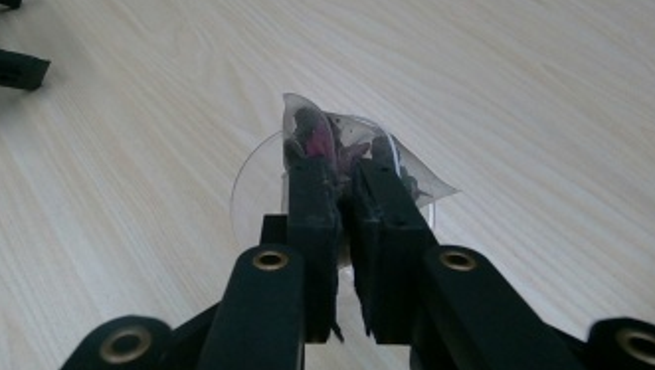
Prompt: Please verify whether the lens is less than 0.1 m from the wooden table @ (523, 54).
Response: No.

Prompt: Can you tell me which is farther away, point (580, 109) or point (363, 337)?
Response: Point (580, 109).

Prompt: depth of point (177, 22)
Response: 0.318 m.

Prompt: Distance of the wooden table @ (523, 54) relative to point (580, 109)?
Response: 0.057 m.

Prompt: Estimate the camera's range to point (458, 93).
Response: 0.297 m.

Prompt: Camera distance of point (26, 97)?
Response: 0.279 m.

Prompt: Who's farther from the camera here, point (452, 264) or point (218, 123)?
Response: Point (218, 123).

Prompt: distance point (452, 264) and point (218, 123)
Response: 0.228 m.

